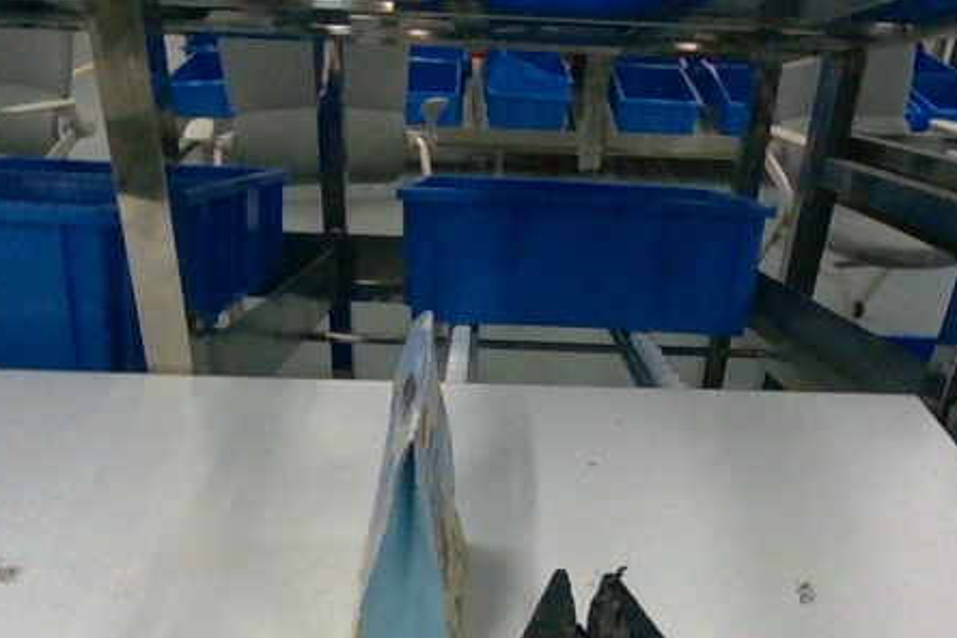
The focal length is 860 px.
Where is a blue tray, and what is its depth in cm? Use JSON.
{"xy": [501, 251], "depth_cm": 105.0}
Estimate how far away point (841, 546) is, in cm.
53.8
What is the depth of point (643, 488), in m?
0.588
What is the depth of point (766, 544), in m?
0.539
